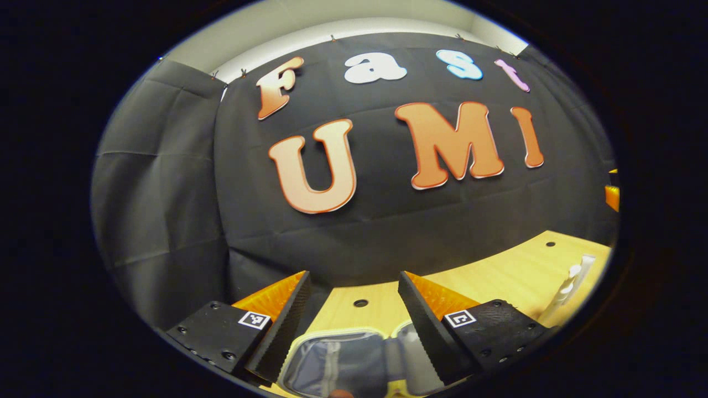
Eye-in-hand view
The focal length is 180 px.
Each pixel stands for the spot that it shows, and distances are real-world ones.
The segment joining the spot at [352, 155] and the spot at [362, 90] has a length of 275 millimeters.
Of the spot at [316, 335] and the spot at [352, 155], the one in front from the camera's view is the spot at [316, 335].
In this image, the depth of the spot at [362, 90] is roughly 500 millimeters.
